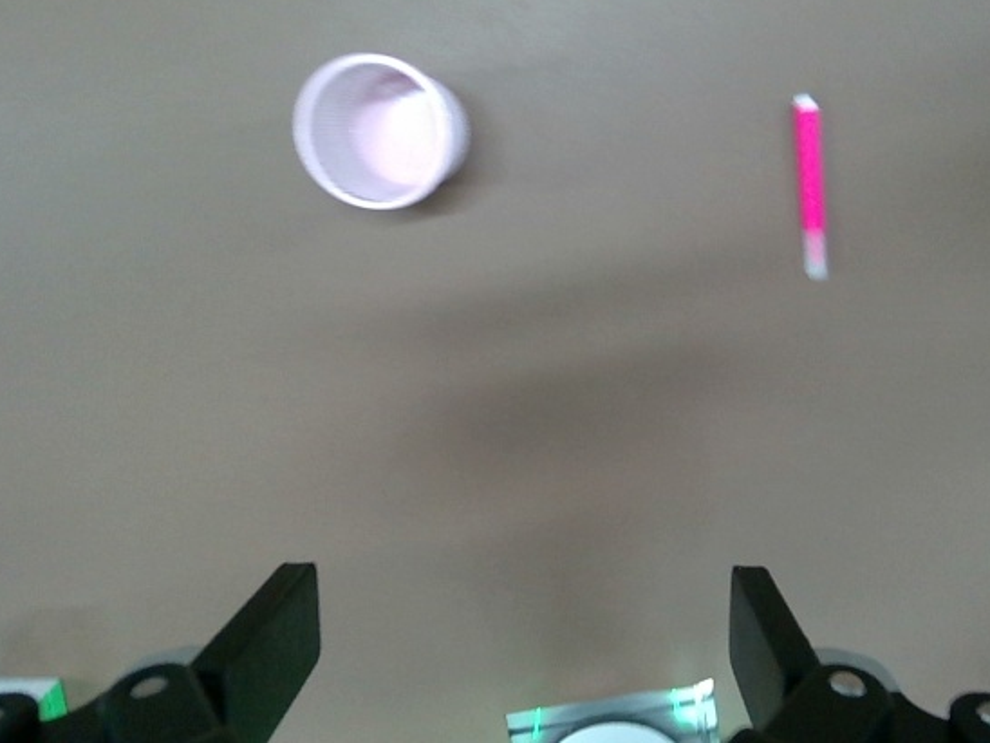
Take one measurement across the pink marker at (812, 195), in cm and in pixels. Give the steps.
Real size ≈ 13.5 cm
Opposite edges: (806, 94), (818, 278)
Size in the image = √((818 − 806)² + (278 − 94)²) = 184 px
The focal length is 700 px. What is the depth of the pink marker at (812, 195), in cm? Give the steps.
Depth = focal length × real size ÷ size in the image = 700 × 13.5 ÷ 184 = 51.4 cm
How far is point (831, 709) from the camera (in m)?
0.10
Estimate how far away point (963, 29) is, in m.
0.48
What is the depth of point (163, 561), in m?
0.59
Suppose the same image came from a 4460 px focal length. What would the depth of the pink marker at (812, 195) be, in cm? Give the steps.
Depth = focal length × real size ÷ size in the image = 4460 × 13.5 ÷ 184 = 327.2 cm
